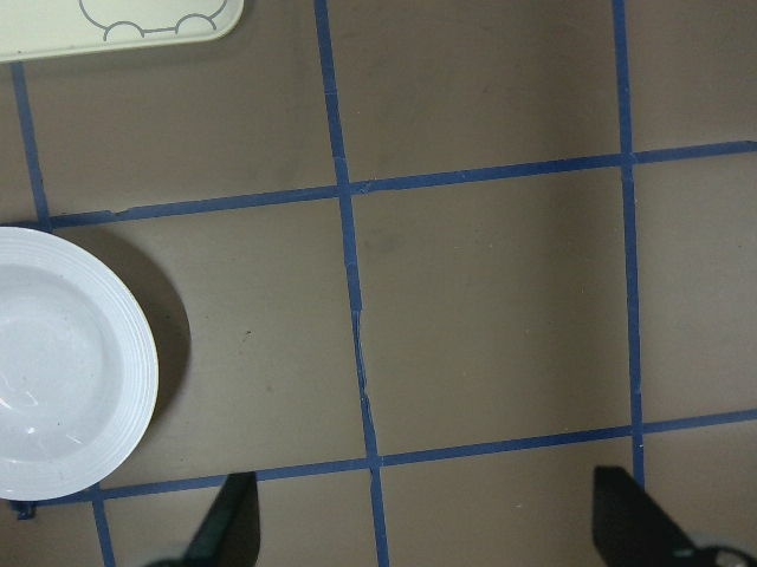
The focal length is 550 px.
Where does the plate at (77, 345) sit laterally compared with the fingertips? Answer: 267mm left, roughly.
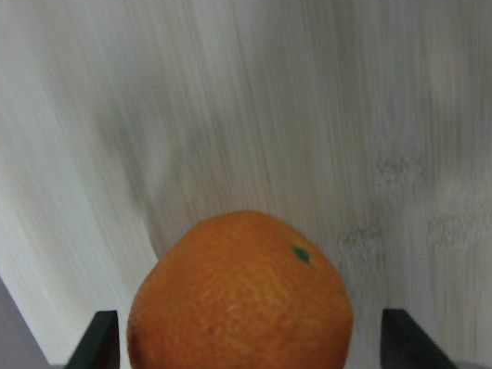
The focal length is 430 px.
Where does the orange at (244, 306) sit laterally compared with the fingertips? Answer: 3mm left, roughly.
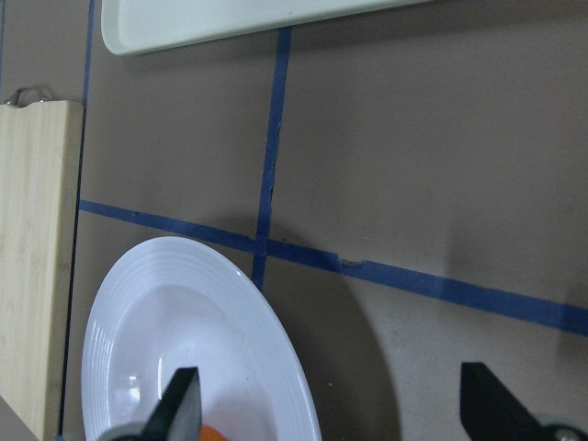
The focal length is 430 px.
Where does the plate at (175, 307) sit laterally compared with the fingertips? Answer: 90mm left, roughly.
